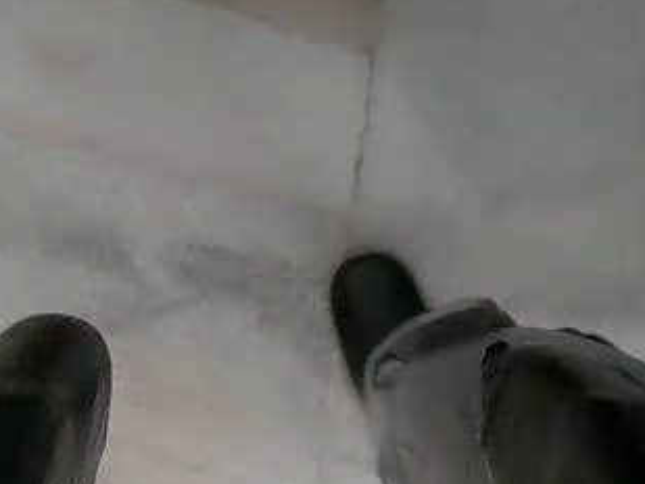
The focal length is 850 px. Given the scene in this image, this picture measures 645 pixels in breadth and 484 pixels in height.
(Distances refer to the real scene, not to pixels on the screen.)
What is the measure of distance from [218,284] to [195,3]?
0.21 meters

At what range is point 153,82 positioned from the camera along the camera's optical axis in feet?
2.05

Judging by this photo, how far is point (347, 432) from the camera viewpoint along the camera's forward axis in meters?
0.65

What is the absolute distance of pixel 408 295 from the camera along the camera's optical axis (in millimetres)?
604

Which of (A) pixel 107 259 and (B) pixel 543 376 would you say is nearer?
(B) pixel 543 376

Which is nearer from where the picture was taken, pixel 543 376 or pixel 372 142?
pixel 543 376

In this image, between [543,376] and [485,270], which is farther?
[485,270]

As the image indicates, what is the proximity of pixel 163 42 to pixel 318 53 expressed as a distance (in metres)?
0.11

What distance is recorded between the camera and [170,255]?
25.03 inches

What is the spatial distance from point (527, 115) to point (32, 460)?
0.61 metres

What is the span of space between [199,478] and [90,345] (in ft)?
1.94

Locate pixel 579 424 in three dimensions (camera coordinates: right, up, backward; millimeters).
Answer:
(24, -17, -81)

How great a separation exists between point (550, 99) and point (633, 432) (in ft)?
1.93

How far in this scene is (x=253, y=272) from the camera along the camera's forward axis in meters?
0.64

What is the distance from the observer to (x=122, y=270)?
63.6 centimetres

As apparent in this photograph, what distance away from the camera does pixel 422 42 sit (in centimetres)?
62.9

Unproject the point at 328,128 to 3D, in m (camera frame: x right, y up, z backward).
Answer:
(0.004, 0.083, -0.631)

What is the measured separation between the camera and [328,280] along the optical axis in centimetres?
64.0

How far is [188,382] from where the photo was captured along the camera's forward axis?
645 mm

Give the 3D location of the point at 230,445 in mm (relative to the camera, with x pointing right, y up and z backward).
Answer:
(-71, -157, -651)
